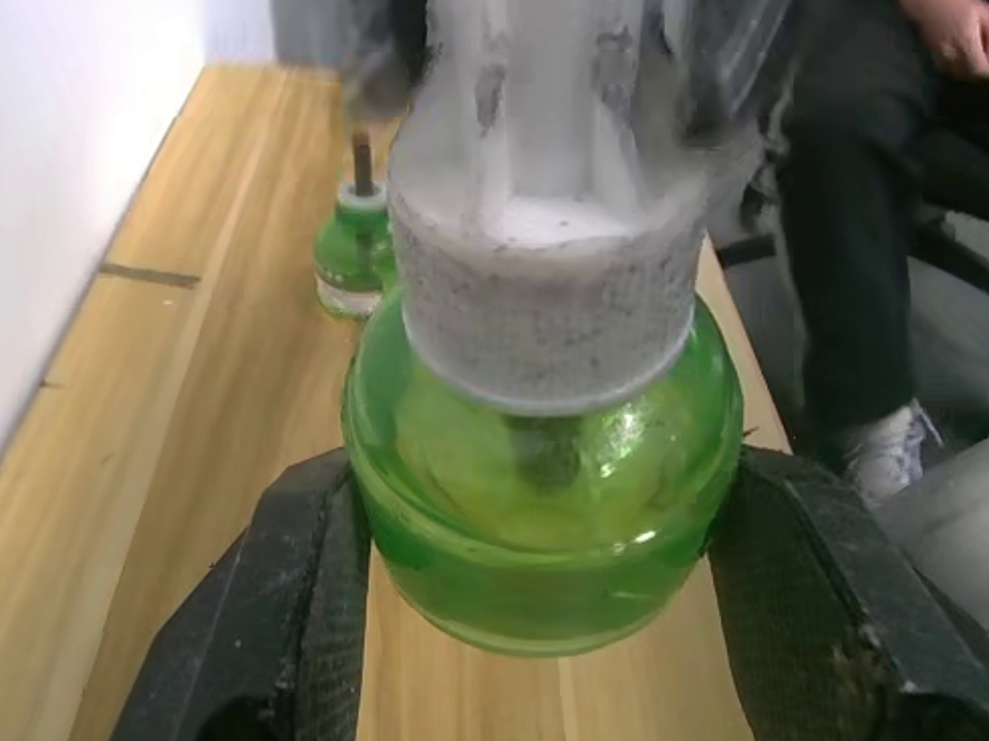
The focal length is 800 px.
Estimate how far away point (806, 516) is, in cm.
7.1
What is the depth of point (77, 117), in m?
0.334
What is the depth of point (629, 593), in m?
0.081
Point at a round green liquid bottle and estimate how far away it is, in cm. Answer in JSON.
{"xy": [544, 536], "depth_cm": 7.4}
